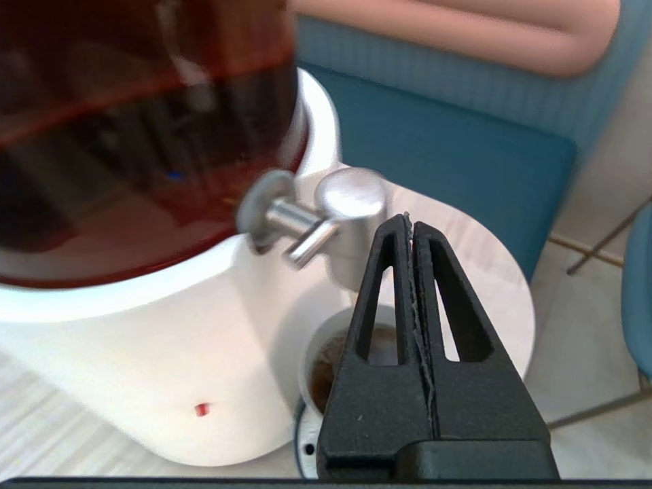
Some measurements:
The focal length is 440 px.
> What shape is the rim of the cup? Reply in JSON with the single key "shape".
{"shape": "round"}
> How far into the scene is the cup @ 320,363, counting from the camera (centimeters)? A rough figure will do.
Around 26cm.
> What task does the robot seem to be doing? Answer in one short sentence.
It seems to be filling a cup with a drink from a dispenser.
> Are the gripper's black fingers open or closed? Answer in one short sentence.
The gripper's fingers are closed, with their tips together.
